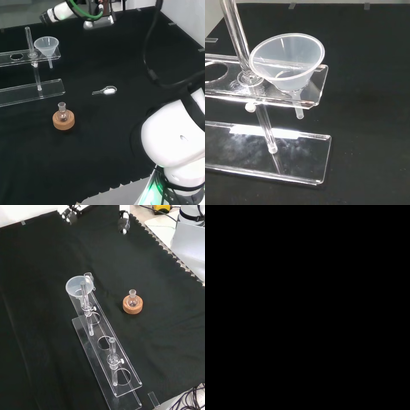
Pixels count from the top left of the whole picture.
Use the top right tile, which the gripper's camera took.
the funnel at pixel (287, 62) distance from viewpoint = 34.3 cm.
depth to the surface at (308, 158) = 45.7 cm.
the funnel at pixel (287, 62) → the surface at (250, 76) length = 5.1 cm.
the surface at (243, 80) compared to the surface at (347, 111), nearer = The surface at (243, 80).
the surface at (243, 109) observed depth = 55.7 cm.
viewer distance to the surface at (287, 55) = 34.1 cm.
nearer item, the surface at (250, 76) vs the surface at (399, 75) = The surface at (250, 76).
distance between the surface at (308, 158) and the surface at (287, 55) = 19.9 cm.
